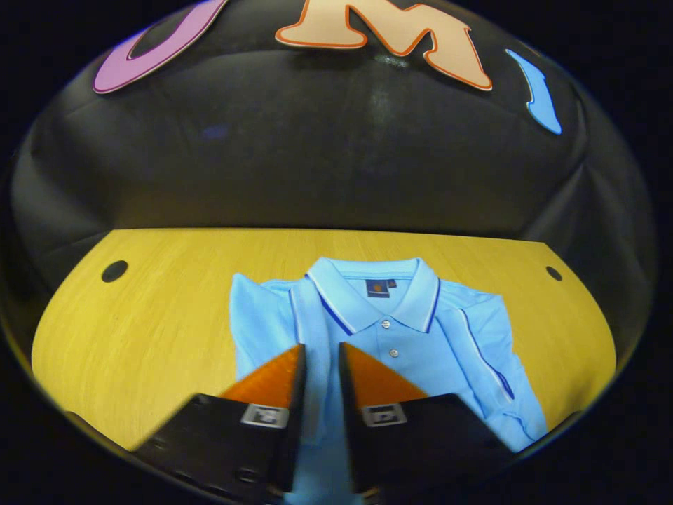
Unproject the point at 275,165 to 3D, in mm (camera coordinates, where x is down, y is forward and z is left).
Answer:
(-125, 257, 75)

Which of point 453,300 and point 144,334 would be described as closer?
point 144,334

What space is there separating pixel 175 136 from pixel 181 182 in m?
0.079

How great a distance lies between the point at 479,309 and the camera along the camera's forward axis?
214 mm

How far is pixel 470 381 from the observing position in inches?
5.61

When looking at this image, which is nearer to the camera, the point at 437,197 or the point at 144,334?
the point at 144,334

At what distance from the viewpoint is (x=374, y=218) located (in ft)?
1.095

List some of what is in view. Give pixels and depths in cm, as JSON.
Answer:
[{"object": "light blue polo shirt", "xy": [413, 337], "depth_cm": 19.4}, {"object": "wooden table", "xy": [153, 330], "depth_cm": 15.4}]

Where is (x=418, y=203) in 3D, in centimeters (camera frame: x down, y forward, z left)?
(-8.5, 32.3, -12.6)

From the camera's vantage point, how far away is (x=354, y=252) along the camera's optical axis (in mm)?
304

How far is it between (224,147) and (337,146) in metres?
0.142

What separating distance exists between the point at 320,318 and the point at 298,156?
0.215 meters

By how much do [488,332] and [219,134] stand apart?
0.405 metres

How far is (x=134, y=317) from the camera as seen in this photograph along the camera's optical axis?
6.26 inches

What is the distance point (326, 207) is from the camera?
31.1cm

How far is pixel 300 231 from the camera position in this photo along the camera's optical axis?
32.9 centimetres

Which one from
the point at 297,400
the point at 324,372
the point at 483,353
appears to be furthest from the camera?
the point at 483,353

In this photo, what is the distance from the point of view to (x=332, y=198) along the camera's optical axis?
0.303 meters
